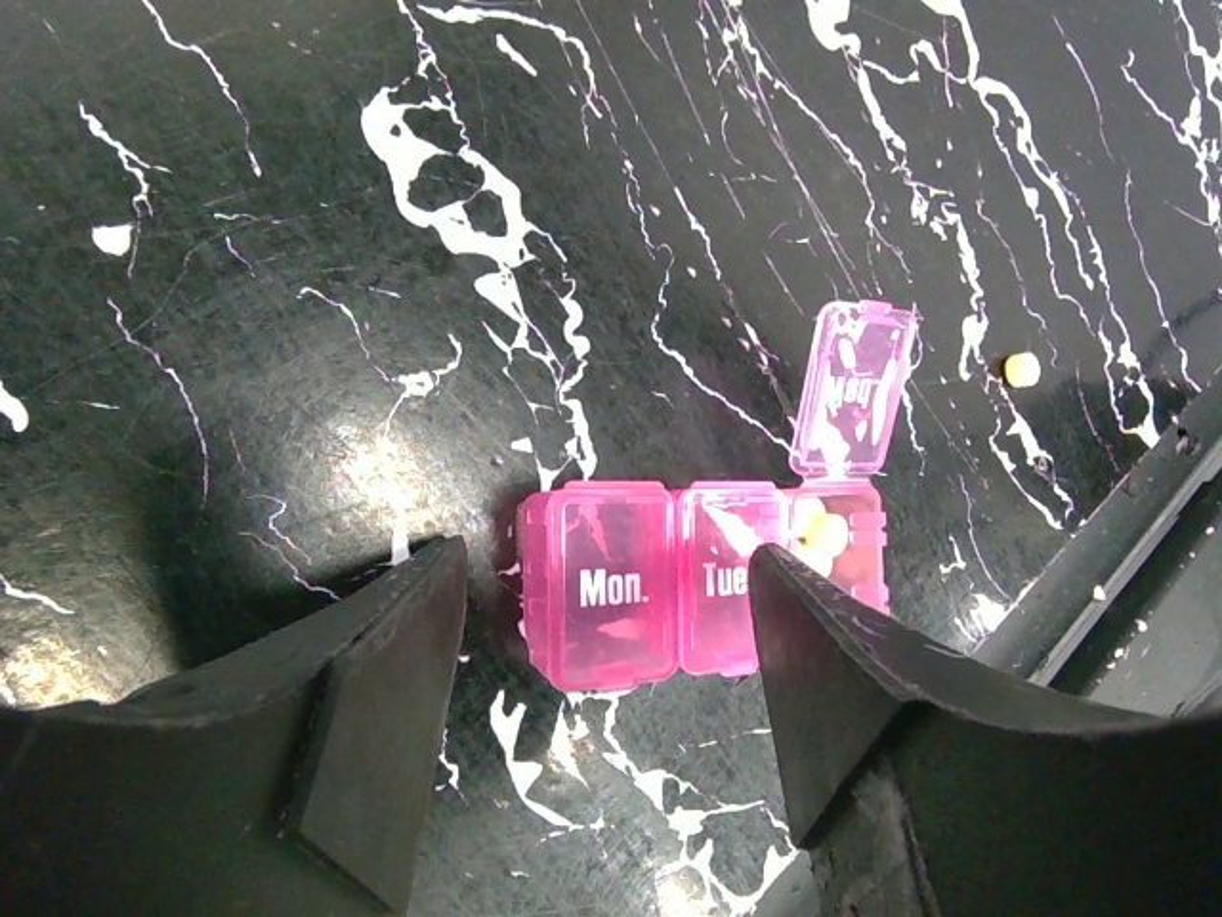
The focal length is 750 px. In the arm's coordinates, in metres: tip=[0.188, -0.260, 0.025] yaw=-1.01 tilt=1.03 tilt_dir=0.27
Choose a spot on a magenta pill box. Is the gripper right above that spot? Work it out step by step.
Magenta pill box: at (634, 568)
Where the gripper would land: (604, 562)
Gap right in the picture ≈ 0.004 m
Gap up in the picture ≈ -0.001 m
Picture right, in the arm's axes = (cos(yaw), sin(yaw)) = (cos(-1.01), sin(-1.01)) = (0.532, -0.847)
Picture up, in the arm's axes = (-sin(yaw), cos(yaw)) = (0.847, 0.532)
Move = gap right × picture right + gap up × picture up = 0.004 × (0.532, -0.847) + (-0.001) × (0.847, 0.532) = (0.001, -0.004) m
New position = tip + move = (0.188, -0.260) + (0.001, -0.004) = (0.189, -0.264) m
Distance to move = √(0.001² + (-0.004)²) = 0.004 m
Lined up (within 0.02 m)? 0.004 < 0.02, so yes
